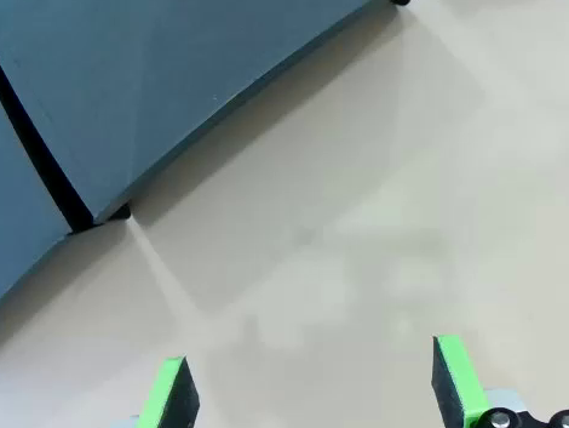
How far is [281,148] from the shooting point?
26.0cm

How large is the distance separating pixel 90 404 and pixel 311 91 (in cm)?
25.5

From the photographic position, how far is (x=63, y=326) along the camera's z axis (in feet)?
0.906

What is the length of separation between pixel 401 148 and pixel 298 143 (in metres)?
0.060

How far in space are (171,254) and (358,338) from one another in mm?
124

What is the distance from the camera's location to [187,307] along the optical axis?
25.8 cm

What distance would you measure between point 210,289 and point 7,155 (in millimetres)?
143

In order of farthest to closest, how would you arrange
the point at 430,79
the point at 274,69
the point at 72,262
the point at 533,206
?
the point at 72,262 → the point at 430,79 → the point at 533,206 → the point at 274,69

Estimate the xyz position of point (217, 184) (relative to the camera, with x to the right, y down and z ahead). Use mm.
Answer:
(-41, -18, 265)

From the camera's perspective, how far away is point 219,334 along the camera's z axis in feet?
0.827

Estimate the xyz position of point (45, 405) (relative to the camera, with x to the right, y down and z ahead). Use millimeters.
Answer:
(-181, 140, 272)

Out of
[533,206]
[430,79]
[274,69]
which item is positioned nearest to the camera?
[274,69]

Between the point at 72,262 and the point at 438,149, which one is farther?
the point at 72,262

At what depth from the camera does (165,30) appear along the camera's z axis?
0.202 metres

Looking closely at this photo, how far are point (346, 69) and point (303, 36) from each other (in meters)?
0.068

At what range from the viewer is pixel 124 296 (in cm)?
26.9

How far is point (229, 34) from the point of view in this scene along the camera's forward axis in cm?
20.0

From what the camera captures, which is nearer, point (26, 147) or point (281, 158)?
point (26, 147)

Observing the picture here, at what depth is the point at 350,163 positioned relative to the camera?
250mm

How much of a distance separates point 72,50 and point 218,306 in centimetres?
16.8

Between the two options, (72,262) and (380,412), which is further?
(72,262)

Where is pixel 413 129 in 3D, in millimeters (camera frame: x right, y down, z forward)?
(75, -50, 245)

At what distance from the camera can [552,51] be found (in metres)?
0.232
